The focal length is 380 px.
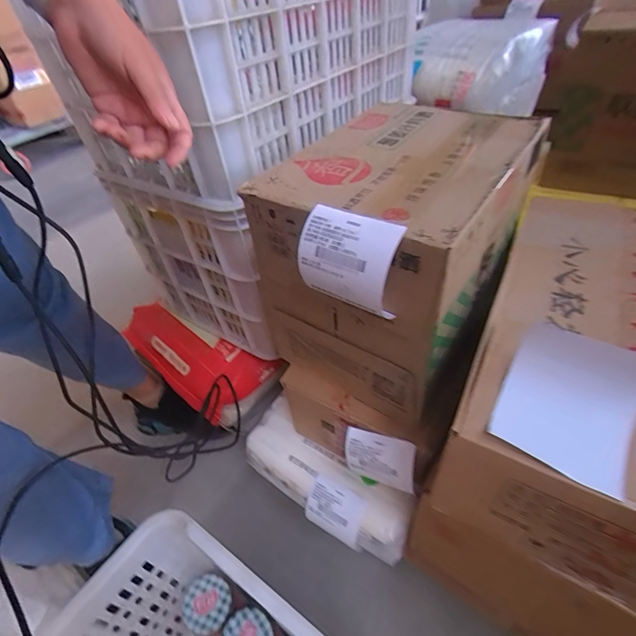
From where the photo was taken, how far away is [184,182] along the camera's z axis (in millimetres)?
492

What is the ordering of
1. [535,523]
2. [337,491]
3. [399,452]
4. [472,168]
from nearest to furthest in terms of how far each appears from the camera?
[535,523] < [472,168] < [399,452] < [337,491]

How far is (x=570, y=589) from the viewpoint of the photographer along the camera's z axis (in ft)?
1.006

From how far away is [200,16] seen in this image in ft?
1.155

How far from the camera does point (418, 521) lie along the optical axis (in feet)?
1.321

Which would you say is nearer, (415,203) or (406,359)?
(415,203)

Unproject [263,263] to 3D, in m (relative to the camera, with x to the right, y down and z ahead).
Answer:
(-0.058, -0.058, 0.402)

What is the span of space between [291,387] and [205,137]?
31.3 centimetres

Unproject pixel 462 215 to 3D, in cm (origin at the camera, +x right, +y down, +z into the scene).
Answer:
(11.0, -7.8, 28.6)

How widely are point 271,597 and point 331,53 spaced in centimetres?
66.4

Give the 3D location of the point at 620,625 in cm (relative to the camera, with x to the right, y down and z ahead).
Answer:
(24.1, 24.4, 29.9)

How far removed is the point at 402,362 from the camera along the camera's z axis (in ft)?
1.176

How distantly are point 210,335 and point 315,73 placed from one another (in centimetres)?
47.2

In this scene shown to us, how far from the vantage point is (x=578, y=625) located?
13.14 inches

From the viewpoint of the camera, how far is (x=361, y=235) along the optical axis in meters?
0.280

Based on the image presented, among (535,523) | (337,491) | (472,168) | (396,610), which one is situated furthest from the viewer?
(396,610)

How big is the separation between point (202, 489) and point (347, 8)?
84.6 cm

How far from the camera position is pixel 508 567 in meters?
0.340

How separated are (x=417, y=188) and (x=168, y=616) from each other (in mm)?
634

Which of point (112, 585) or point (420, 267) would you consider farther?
point (112, 585)

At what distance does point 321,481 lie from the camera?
0.515m

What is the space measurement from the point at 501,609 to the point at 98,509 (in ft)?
1.837

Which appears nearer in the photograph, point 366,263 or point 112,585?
point 366,263
